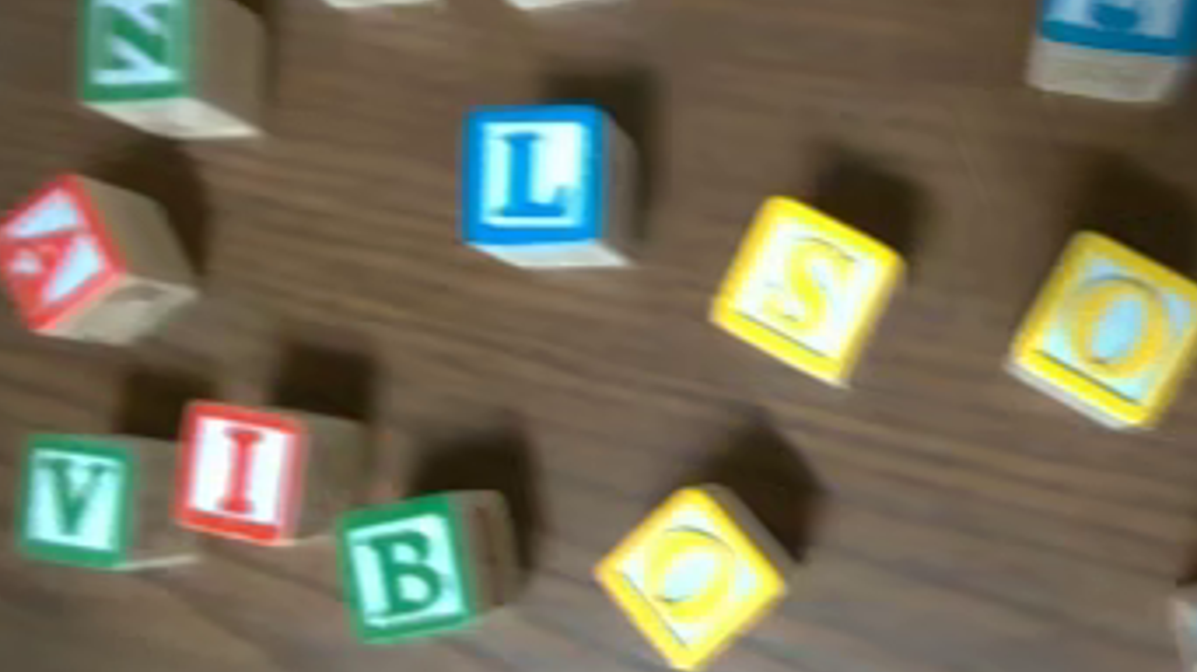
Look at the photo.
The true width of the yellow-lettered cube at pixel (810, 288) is 3.1 cm.
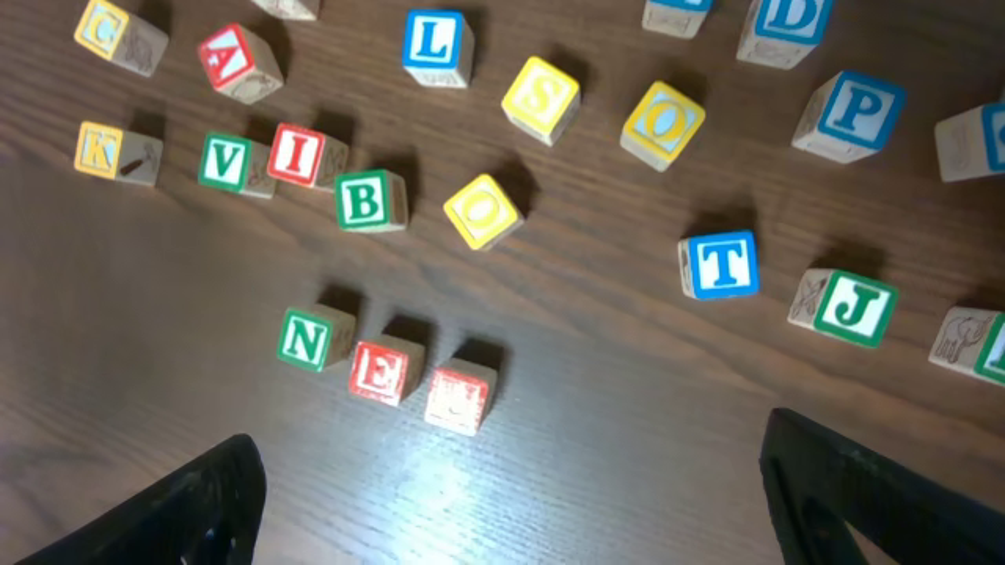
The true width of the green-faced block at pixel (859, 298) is 3.0 cm.
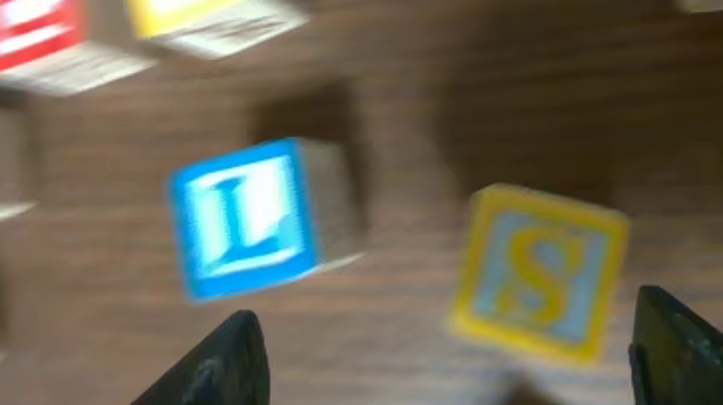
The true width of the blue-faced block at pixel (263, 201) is 4.1 cm.
